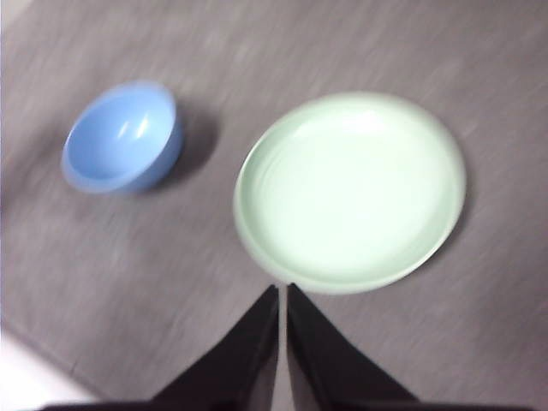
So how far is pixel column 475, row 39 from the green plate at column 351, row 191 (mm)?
215 millimetres.
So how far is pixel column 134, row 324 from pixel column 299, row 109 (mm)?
270 millimetres.
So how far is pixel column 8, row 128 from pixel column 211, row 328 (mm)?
462 millimetres.
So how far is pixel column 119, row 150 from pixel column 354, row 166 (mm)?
283 millimetres.
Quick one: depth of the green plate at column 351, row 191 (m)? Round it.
0.37 metres.
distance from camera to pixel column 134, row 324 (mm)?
371 millimetres.
